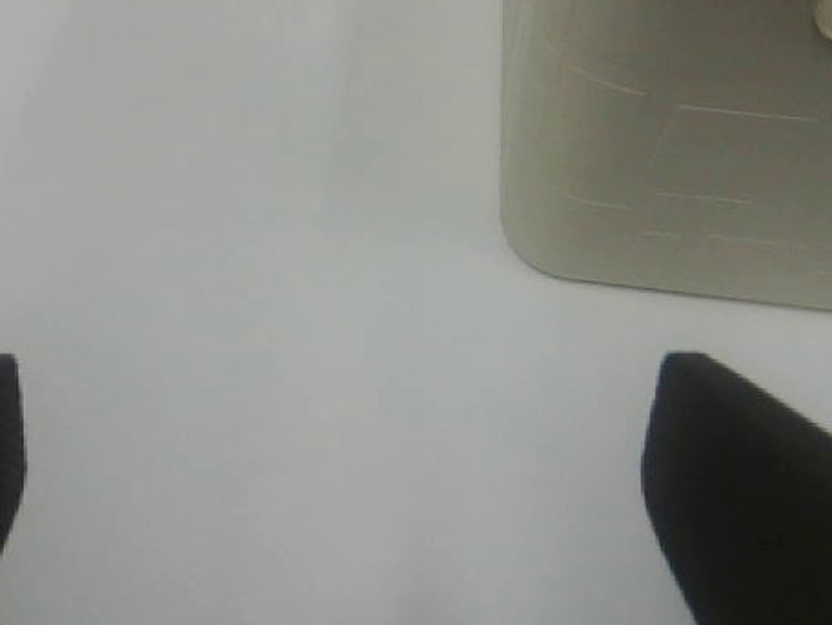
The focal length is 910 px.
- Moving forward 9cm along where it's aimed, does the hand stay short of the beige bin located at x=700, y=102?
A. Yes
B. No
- A. Yes
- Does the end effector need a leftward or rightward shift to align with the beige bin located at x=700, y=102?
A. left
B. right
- B. right
